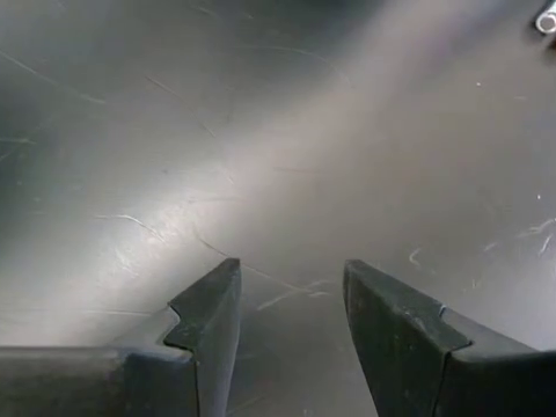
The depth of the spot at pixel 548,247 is 8 in.
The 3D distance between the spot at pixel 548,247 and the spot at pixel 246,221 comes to 6 in.
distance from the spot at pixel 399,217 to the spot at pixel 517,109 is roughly 4 in
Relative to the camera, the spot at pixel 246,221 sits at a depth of 7 in.
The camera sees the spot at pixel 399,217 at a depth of 8 in.
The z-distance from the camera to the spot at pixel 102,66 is 7 in.
